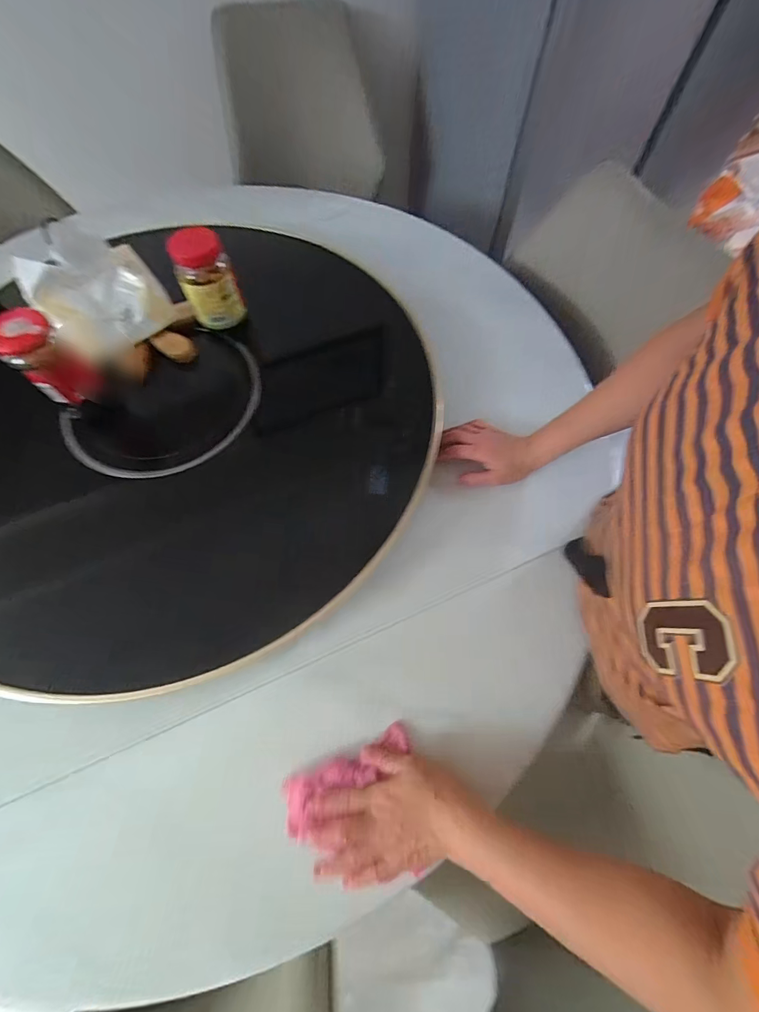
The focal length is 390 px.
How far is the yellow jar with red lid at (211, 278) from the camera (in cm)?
57.9
